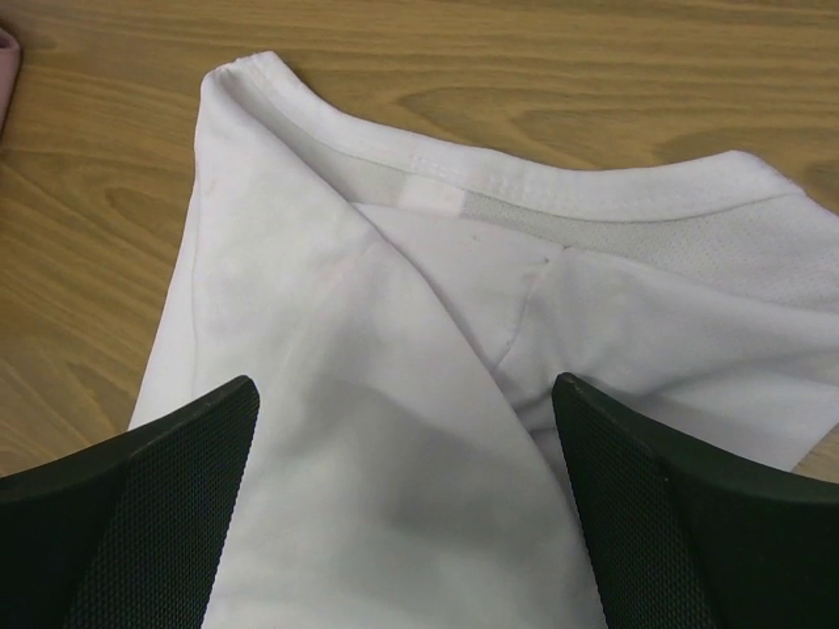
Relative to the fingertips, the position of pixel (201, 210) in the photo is higher.
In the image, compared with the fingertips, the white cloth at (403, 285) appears higher.
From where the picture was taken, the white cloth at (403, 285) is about 168 mm away.
